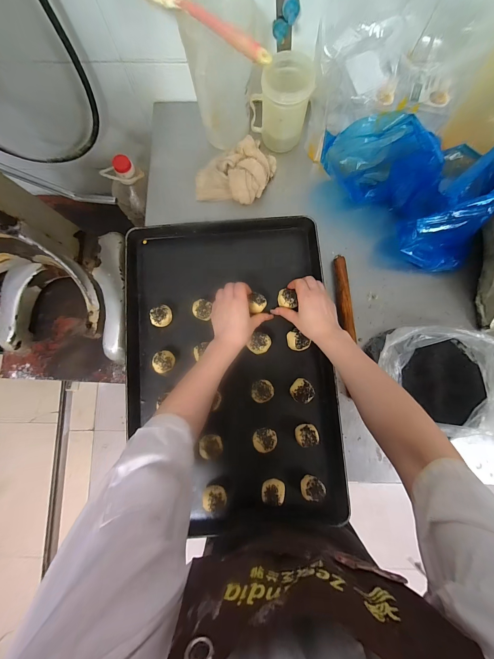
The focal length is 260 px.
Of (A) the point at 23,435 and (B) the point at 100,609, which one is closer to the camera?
(B) the point at 100,609

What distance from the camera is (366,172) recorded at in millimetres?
555

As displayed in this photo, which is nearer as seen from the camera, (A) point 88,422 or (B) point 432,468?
(B) point 432,468

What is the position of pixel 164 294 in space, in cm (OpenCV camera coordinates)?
(-18.0, -7.6, 57.3)

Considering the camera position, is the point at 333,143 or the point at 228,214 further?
the point at 228,214

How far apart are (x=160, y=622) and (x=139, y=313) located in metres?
0.46

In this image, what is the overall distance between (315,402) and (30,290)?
0.93 m

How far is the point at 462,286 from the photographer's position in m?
0.55

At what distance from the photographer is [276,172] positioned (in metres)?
0.61

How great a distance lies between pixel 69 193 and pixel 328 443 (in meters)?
0.73

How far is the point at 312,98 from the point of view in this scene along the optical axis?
21.30 inches

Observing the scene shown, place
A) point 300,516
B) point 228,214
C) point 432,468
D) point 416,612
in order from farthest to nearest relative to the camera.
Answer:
point 228,214 → point 300,516 → point 432,468 → point 416,612

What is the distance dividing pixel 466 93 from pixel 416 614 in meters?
0.77

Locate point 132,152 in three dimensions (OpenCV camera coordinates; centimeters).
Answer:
(-35.6, -54.7, 81.6)

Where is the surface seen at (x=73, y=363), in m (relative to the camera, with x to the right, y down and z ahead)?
(-0.589, 0.115, 0.893)

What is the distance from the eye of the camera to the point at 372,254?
22.42 inches

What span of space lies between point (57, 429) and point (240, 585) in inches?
55.67

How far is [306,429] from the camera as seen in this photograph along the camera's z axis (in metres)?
0.49

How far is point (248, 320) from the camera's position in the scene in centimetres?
48.1

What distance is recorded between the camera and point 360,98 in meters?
0.46

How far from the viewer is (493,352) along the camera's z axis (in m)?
0.49

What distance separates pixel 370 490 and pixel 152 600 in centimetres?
64.3

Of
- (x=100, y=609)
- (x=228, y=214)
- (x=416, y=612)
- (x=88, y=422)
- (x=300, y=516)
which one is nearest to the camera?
(x=100, y=609)
